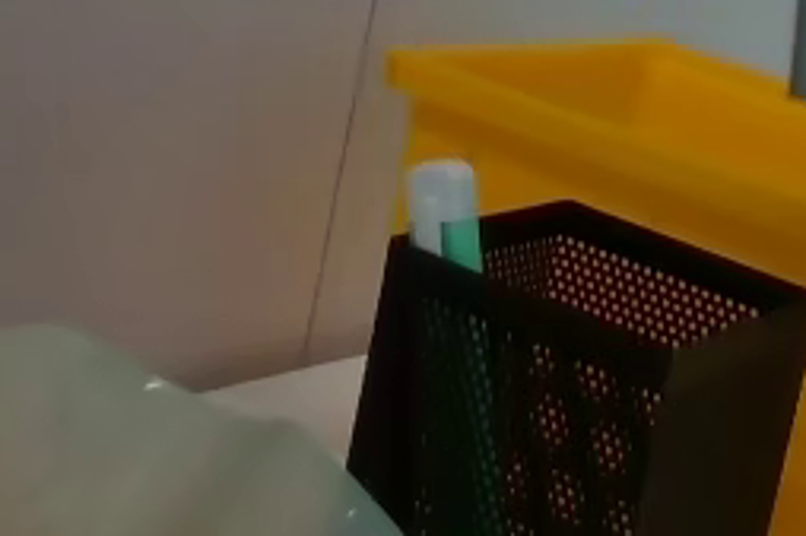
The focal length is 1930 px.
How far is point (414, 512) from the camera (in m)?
0.41
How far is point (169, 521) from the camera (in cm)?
43.1
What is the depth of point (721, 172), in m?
0.49
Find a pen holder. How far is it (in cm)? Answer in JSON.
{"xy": [579, 404], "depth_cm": 38.8}
